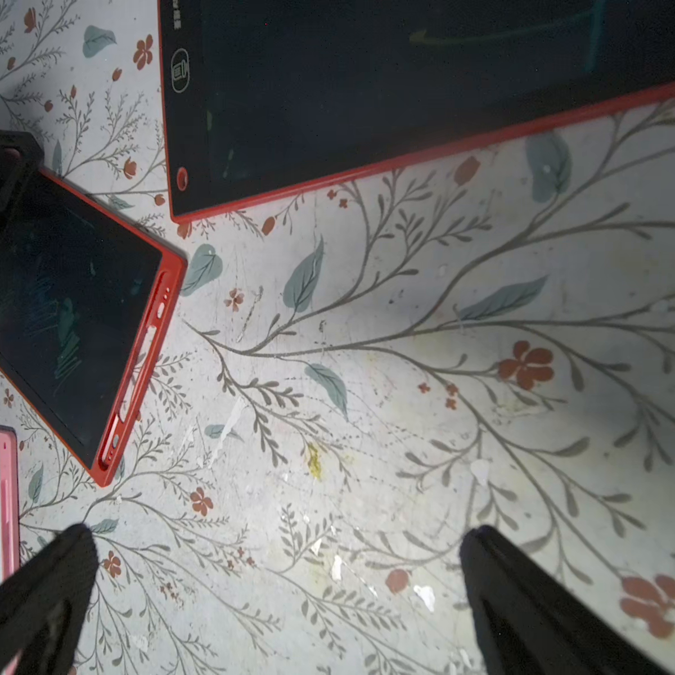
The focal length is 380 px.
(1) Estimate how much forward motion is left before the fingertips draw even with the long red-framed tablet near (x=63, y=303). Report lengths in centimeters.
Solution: 16.3cm
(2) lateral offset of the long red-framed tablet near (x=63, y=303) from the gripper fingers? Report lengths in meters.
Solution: 0.146m to the left
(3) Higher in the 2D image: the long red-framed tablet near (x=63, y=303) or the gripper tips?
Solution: the long red-framed tablet near (x=63, y=303)
